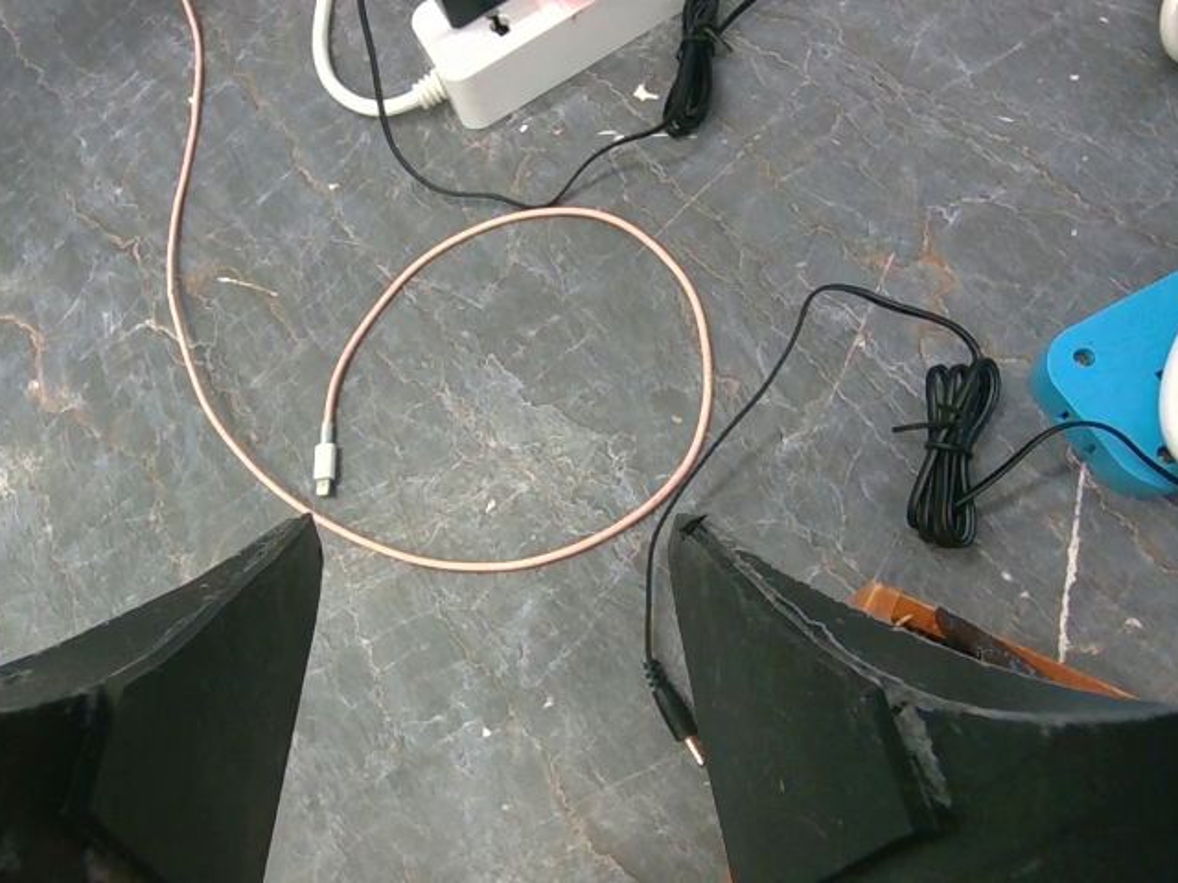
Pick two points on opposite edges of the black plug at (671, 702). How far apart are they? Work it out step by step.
Actual size ≈ 3.5 cm
Edge pixels: (650, 661), (703, 766)
Apparent size = √((703 - 650)² + (766 - 661)²) = 118 px
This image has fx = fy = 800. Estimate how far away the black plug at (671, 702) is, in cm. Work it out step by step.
Depth = focal length × actual size / apparent size = 800 × 3.5 / 118 = 23.7 cm
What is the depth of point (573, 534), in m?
0.285
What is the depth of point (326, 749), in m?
0.287
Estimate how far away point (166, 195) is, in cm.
38.4
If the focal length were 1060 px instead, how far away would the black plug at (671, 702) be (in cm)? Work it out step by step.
Depth = focal length × actual size / apparent size = 1060 × 3.5 / 118 = 31.4 cm
